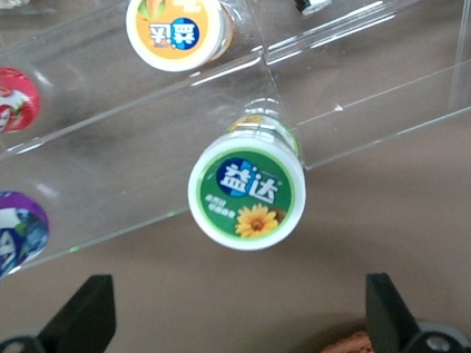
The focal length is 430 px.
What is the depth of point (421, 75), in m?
0.411
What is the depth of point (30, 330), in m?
0.476
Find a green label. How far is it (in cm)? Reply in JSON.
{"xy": [245, 186], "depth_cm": 19.6}
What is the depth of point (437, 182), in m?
0.431
